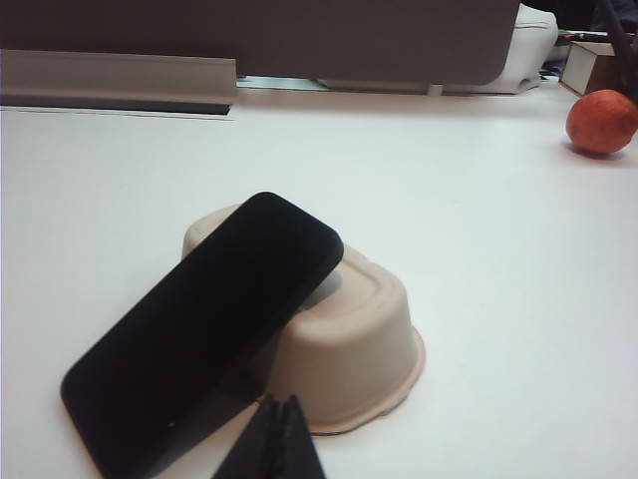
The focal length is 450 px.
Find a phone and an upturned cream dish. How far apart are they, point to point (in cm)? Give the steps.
Phone: at (204, 334), depth ≈ 23.5 cm
Upturned cream dish: at (353, 349), depth ≈ 23.2 cm
Difference in the image plane ≈ 7.7 cm
Depth difference = 23.5 - 23.2 = 0.3 cm
Distance = √(difference in the image plane² + depth difference²) = √(7.7² + 0.3²) = 7.7 cm
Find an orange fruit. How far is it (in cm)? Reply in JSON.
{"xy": [602, 121], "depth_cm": 54.3}
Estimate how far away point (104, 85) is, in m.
0.704
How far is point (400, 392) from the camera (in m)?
0.258
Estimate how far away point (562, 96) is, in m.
0.802
